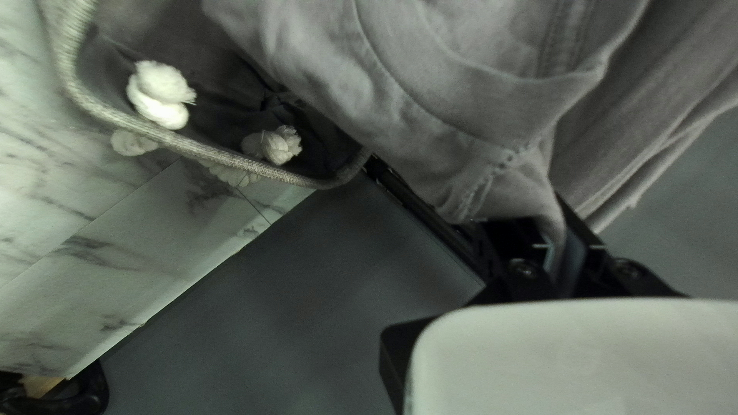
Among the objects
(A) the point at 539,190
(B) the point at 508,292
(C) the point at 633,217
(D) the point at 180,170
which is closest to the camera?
(B) the point at 508,292

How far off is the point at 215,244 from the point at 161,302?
93mm

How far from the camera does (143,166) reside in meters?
0.337

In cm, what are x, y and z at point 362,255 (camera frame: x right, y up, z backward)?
(0.6, -5.4, -47.5)

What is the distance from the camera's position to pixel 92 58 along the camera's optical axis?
0.187m

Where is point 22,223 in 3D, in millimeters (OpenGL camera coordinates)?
(-254, -10, -307)

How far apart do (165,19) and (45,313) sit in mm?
292

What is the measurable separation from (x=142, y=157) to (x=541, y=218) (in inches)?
12.31

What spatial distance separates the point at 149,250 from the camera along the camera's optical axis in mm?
398

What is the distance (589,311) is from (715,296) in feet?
1.337

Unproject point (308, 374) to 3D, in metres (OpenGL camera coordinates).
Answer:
(-0.053, -0.178, -0.436)

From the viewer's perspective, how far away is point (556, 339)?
72 mm

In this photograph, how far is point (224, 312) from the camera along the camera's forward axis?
0.484 metres

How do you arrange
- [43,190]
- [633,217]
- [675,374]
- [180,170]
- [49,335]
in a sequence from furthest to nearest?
[633,217], [49,335], [180,170], [43,190], [675,374]

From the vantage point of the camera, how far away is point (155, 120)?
214 millimetres

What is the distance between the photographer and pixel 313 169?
0.292m

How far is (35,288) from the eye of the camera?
1.149 ft

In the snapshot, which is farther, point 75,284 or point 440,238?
point 440,238

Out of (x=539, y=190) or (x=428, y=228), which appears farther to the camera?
(x=428, y=228)

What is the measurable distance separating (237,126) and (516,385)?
0.301 meters

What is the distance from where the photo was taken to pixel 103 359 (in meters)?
0.480

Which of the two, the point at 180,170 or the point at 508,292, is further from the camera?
the point at 180,170

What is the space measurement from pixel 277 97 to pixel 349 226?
0.196 meters
